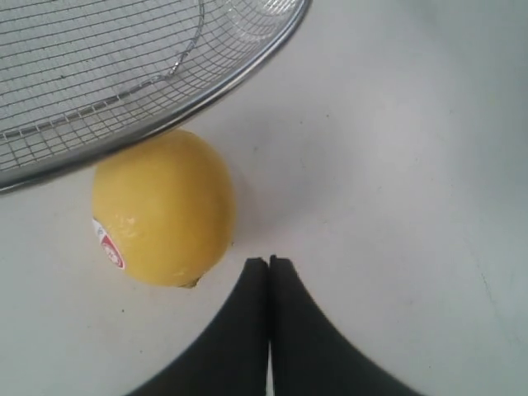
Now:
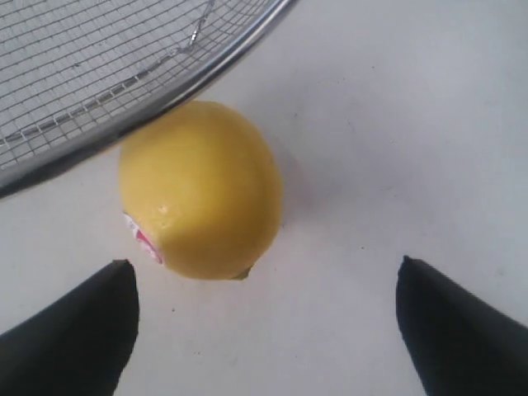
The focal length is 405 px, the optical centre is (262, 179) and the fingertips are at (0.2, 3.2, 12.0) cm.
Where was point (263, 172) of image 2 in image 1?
[222, 196]
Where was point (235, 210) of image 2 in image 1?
[193, 227]
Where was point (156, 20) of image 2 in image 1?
[143, 47]
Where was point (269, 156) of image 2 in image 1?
[228, 182]
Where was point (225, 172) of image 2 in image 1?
[190, 194]
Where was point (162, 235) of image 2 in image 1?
[127, 242]
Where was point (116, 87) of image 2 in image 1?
[98, 104]
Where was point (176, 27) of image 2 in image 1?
[160, 57]
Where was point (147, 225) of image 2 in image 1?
[114, 232]
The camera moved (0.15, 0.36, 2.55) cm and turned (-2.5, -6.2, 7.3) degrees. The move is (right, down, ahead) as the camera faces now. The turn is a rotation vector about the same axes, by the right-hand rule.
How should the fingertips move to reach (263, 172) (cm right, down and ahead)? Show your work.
Same point in image 1: (222, 196)
Lens distortion: small
With the camera's turn undone = (222, 196) rotated by (2.5, 6.2, -7.3) degrees = (267, 180)
Disparity in y = 180 - 172 = 8 px, too small to triangulate
Estimated depth: about 14.0 cm
Right of the camera = (x - centre x) * depth / focal length = (263 - 262) * 14.0 / 405 = 0.0 cm
Down from the camera = (y - centre y) * depth / focal length = (172 - 179) * 14.0 / 405 = -0.2 cm
Offset = (right, down, depth) - fingertips = (0.0, -0.2, 14.0) - (0.2, 3.2, 12.0) = (-0.2, -3.4, 2.0) cm
If I closed now, would that point be between the fingertips? no
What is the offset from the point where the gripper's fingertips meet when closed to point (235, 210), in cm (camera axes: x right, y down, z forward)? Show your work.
Same point in image 1: (193, 227)
Lens distortion: small
With the camera's turn undone = (193, 227) rotated by (2.5, 6.2, -7.3) degrees = (243, 214)
Disparity in x = 243 - 235 = 8 px, too small to triangulate
Estimated depth: about 13.0 cm
Right of the camera = (x - centre x) * depth / focal length = (235 - 262) * 13.0 / 405 = -0.9 cm
Down from the camera = (y - centre y) * depth / focal length = (210 - 179) * 13.0 / 405 = 1.0 cm
Offset = (right, down, depth) - fingertips = (-0.9, 1.0, 13.0) - (0.2, 3.2, 12.0) = (-1.1, -2.2, 1.0) cm
If I closed now, would that point be between the fingertips? no
